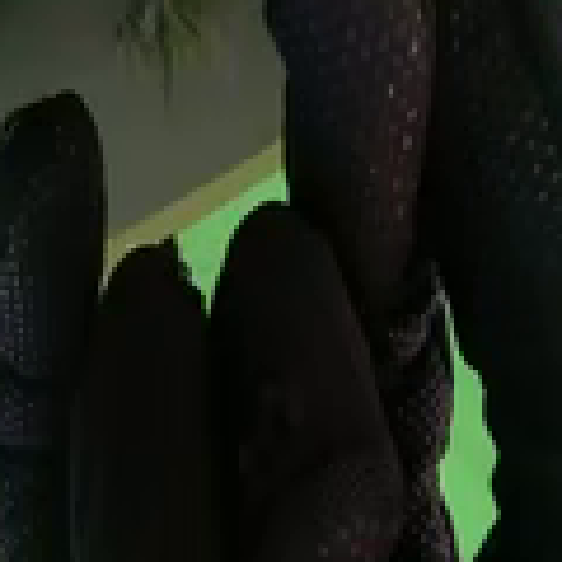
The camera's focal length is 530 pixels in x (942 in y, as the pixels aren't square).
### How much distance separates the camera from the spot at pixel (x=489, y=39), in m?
0.072 metres

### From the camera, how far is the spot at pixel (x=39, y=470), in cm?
8.7 centimetres

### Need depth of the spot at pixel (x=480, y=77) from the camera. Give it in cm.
7.2 centimetres

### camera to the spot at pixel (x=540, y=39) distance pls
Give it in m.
0.070 metres

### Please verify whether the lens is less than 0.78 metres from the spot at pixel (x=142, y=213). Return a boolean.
true

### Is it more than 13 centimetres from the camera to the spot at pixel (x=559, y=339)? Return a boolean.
false

